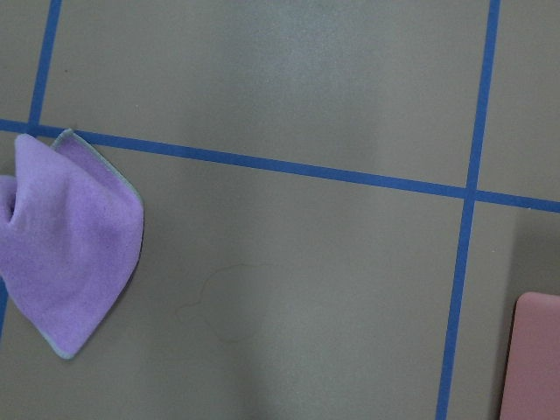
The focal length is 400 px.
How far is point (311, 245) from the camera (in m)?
0.36
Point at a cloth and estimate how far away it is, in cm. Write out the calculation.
Position in the image: (73, 213)
Opposite edges: (71, 131), (71, 357)
Size in pixels = 357 - 131 = 226 px
True size ~ 19.5 cm
Depth = focal length * true size / size in pixels = 400 * 19.5 / 226 = 34.5 cm
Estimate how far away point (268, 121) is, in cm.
36.7
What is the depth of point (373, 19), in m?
0.37
